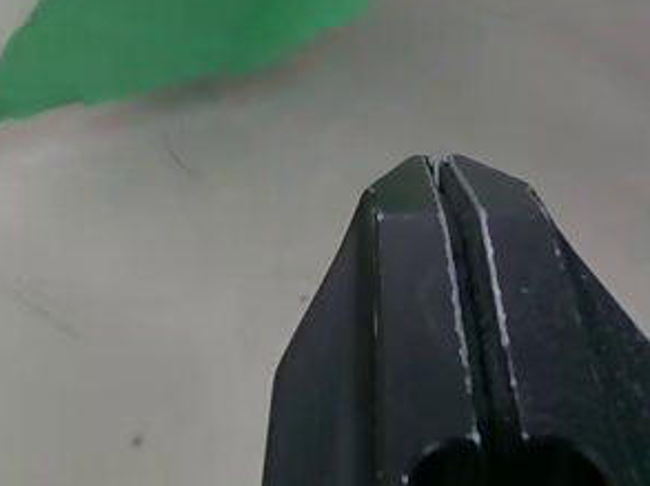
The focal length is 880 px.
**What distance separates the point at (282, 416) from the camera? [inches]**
2.6 in

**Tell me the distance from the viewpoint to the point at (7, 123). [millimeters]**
189 mm

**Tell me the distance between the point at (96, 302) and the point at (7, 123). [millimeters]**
48 mm

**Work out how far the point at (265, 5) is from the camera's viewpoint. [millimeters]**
206 mm

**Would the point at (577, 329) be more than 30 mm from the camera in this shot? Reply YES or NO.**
YES

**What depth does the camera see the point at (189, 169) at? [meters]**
0.195 m

